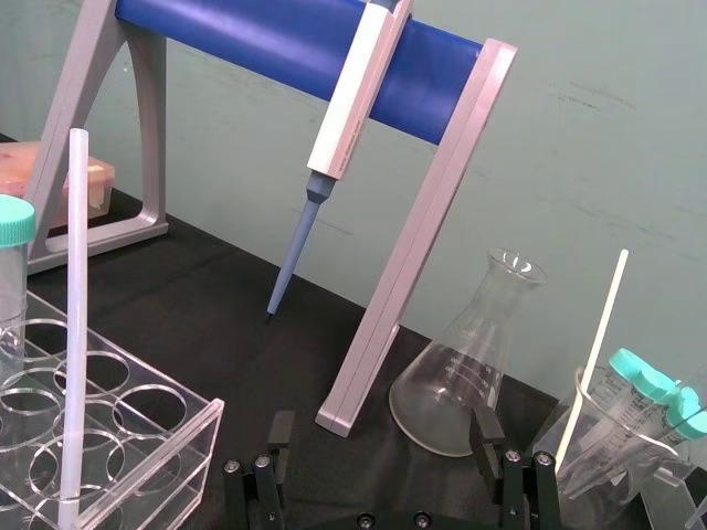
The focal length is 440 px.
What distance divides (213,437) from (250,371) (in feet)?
0.423

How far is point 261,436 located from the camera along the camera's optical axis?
289 mm

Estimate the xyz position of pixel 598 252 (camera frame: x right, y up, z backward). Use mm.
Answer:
(344, 28, -619)

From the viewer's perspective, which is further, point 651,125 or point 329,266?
point 329,266

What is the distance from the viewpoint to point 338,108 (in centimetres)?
25.9

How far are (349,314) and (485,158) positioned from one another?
1.099ft

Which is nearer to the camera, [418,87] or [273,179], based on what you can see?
[418,87]

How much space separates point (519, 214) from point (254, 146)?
0.460 meters

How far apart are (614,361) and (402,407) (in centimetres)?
15.2

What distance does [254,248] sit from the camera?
0.836m

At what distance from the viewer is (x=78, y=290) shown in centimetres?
14.5

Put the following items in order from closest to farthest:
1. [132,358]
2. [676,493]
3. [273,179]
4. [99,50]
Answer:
1. [132,358]
2. [99,50]
3. [676,493]
4. [273,179]

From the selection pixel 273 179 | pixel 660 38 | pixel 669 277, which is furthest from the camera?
pixel 273 179

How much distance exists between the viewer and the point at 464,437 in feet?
1.016

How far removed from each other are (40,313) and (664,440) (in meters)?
0.371

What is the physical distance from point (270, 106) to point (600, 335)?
621 millimetres

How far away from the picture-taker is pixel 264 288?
45.3 centimetres

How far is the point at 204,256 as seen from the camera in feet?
1.536

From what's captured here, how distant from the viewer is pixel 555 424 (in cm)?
30.9

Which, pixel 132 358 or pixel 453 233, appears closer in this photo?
pixel 132 358

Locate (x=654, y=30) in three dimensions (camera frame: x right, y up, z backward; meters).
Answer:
(0.359, 0.293, -0.523)

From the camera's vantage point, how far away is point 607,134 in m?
0.571

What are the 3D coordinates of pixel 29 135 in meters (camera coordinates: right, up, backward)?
(-0.718, 0.299, -0.941)
